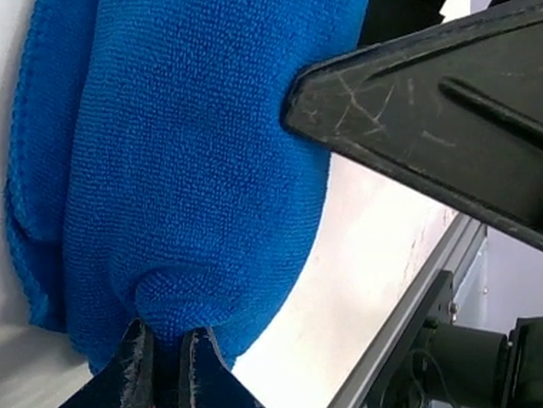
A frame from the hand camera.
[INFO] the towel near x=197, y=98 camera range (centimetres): 12.8
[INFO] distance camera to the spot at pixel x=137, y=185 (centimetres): 13.2
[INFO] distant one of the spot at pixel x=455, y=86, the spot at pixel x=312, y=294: spot at pixel x=312, y=294
